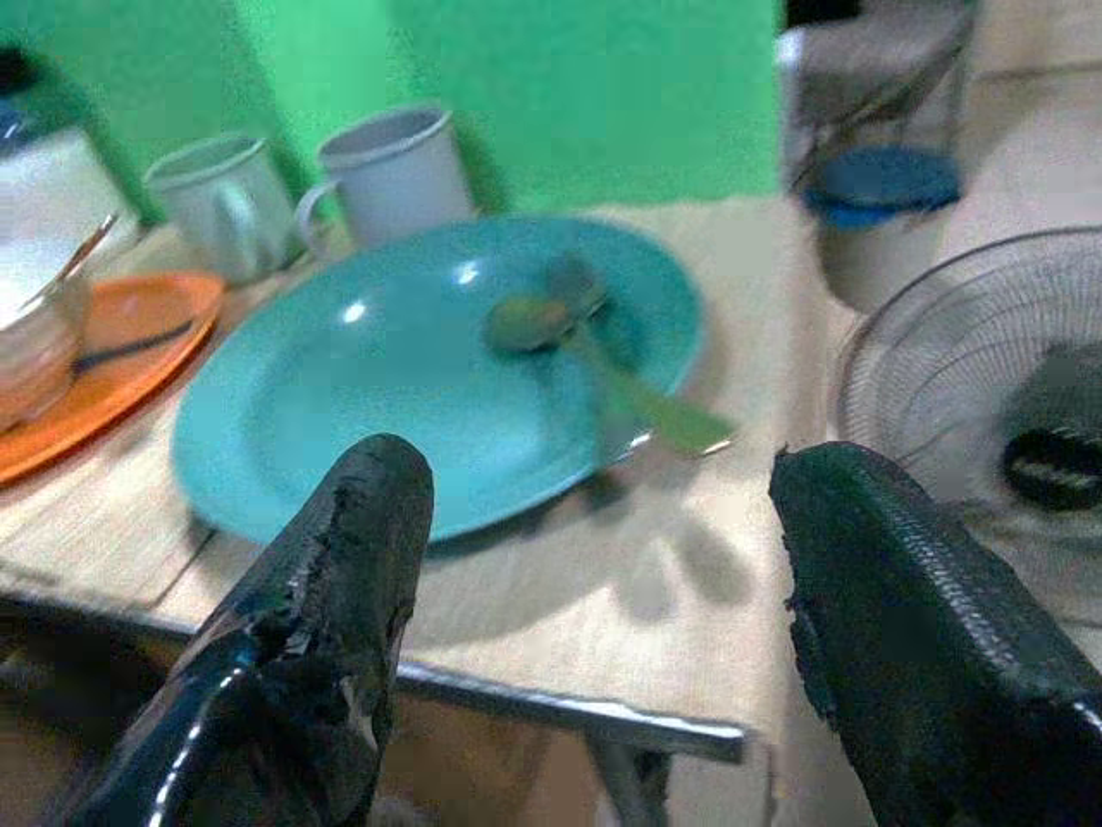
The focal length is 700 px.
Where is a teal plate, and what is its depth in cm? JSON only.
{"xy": [429, 371], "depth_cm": 32.6}
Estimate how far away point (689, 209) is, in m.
0.416
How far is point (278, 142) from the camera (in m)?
0.518
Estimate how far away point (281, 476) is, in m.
0.275
